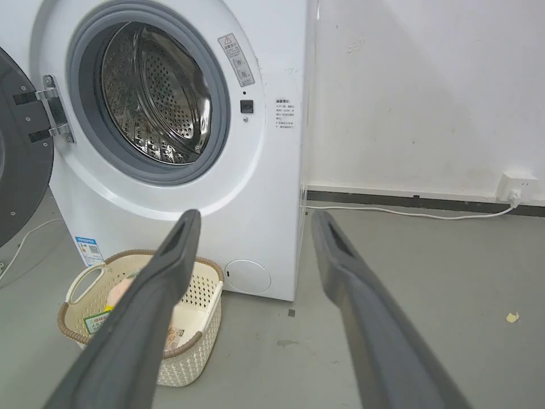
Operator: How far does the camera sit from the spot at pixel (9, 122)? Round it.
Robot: 46 cm from the camera.
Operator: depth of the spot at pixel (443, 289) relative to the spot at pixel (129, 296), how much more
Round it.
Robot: Looks like 68 cm.
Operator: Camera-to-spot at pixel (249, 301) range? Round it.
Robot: Depth: 72 cm.
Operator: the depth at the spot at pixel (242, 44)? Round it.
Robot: The depth is 43 cm.
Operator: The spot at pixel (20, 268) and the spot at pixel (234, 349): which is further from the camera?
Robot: The spot at pixel (20, 268) lies farther out.
